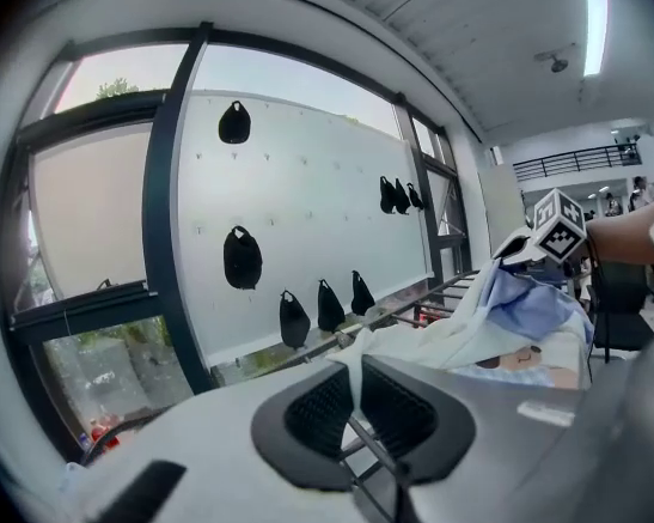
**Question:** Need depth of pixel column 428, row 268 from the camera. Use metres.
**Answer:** around 1.369 metres

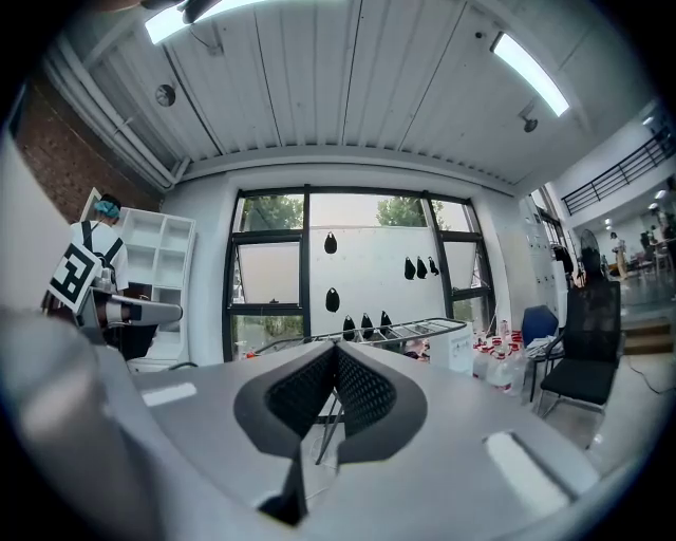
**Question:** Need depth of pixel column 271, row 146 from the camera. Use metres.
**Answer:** around 1.552 metres

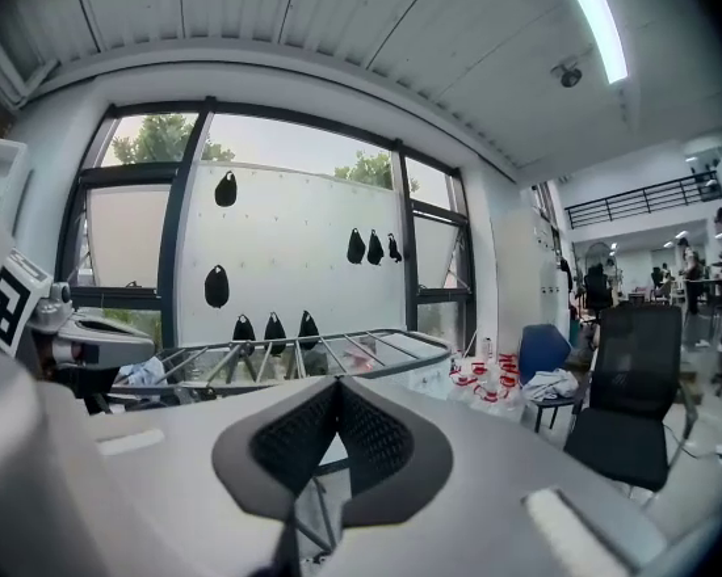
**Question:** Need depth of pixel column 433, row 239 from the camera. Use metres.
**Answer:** around 1.869 metres

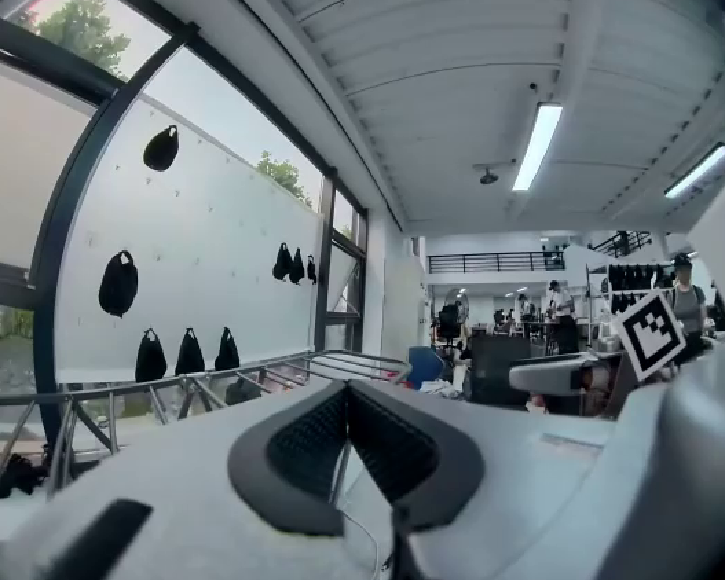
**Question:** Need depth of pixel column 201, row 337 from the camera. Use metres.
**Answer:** around 0.845 metres

